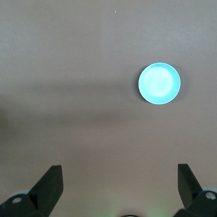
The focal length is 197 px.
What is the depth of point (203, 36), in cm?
57.6
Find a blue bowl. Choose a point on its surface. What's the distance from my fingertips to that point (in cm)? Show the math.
Where the fingertips would meet: pixel (120, 167), depth: about 16.4 cm
Blue bowl: pixel (159, 83), depth: about 59.7 cm
Forward = object depth - fingertip depth = 59.7 - 16.4 = 43.3 cm
Right of the fingertips: about 9.1 cm
Down from the fingertips: about -9.8 cm
Distance = sqrt(forward^2 + right^2 + down^2) = sqrt(43.3^2 + 9.1^2 + (-9.8)^2) = 45.3 cm
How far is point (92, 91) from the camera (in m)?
0.62
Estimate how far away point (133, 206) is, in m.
0.69
